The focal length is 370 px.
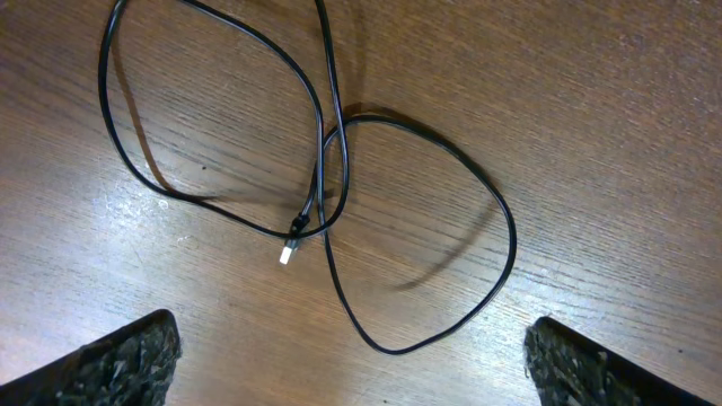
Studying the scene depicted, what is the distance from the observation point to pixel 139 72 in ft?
0.61

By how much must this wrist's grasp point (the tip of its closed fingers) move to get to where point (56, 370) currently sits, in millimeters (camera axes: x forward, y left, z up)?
(-33, 51, 5)

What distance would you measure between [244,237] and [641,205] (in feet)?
0.73

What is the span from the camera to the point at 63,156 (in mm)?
215

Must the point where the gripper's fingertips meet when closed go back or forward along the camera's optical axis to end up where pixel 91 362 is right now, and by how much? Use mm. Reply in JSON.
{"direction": "back", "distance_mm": 30}

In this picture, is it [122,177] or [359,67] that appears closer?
[359,67]

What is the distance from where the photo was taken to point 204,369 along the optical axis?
11.44 inches

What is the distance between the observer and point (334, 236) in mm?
219

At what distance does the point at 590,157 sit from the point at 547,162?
20 mm

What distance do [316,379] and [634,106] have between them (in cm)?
26.6

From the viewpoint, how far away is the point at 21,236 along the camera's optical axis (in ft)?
0.81

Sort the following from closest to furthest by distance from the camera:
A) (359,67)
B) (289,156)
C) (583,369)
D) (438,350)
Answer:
(583,369), (359,67), (289,156), (438,350)

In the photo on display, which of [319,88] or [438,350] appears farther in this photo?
[438,350]

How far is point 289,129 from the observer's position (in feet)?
0.63

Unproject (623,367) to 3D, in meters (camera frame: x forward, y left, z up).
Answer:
(0.068, -0.049, -0.031)

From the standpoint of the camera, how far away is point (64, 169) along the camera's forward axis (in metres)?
0.22

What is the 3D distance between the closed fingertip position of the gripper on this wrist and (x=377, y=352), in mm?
179

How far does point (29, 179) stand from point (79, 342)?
14.6 centimetres

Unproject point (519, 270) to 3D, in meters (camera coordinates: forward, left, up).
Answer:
(0.214, -0.093, -0.039)

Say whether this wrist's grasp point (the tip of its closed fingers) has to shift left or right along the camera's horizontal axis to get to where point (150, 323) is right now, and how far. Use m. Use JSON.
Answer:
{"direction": "left", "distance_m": 0.047}

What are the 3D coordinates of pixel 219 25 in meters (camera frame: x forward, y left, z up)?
(0.173, 0.068, 0.085)

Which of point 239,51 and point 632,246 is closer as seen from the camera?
point 239,51

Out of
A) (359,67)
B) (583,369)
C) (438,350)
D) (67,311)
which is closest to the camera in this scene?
(583,369)

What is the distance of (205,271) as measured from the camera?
9.57 inches

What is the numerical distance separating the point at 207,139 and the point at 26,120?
0.11 metres

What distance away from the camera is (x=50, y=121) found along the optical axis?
20.6 centimetres

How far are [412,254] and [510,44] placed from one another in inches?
4.76
